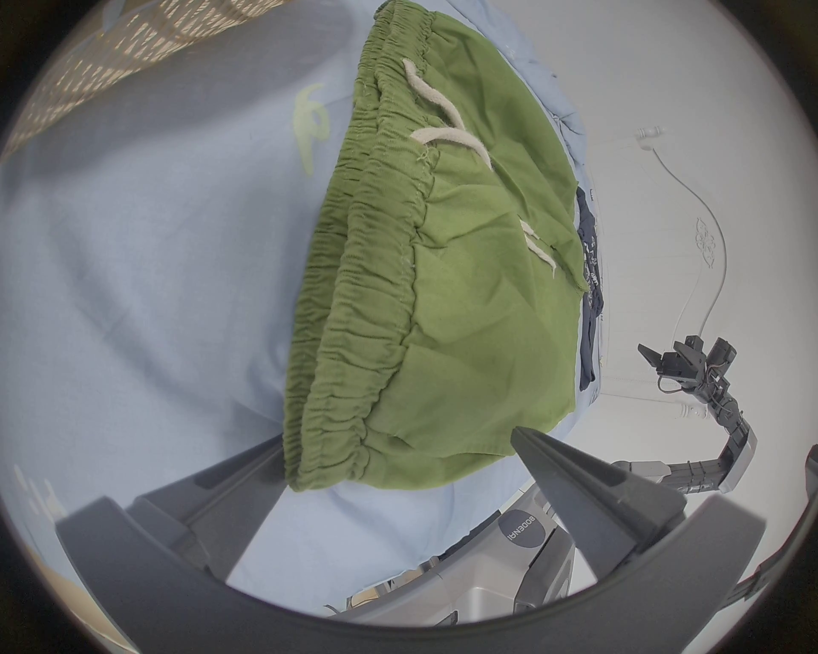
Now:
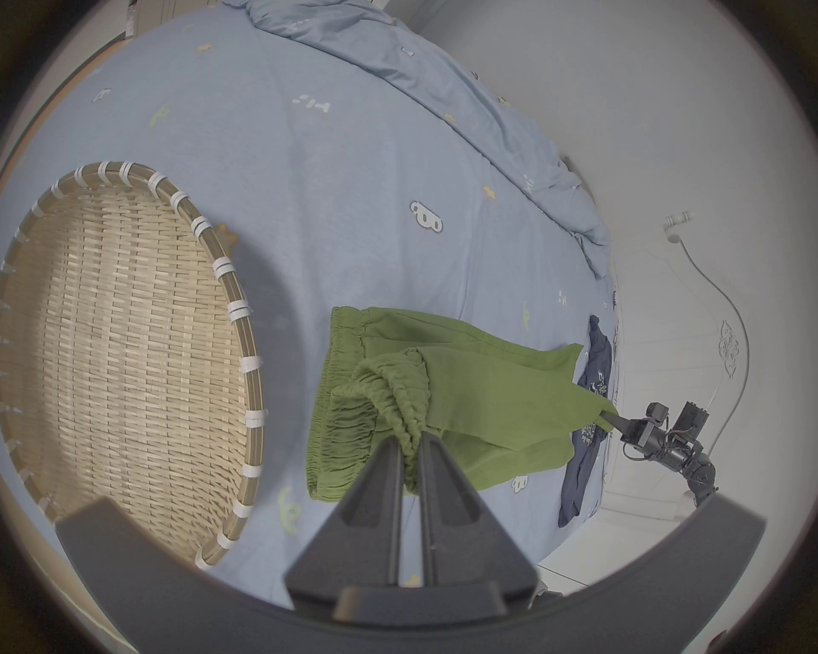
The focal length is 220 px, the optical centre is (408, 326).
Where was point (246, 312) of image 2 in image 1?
moved
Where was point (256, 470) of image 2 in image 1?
moved
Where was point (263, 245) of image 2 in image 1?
out of view
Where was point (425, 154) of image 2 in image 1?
out of view
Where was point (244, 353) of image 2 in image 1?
moved
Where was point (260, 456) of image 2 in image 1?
moved
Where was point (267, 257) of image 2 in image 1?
out of view
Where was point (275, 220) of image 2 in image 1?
out of view
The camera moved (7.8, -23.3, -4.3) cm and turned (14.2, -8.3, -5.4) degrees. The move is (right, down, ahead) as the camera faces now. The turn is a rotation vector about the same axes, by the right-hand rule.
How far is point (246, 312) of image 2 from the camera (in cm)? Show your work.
In image 1: it moved, so can't triangulate
Estimated depth ≈ 9.6 cm
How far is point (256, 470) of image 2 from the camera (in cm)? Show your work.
In image 1: it moved, so can't triangulate
Estimated depth ≈ 8.6 cm
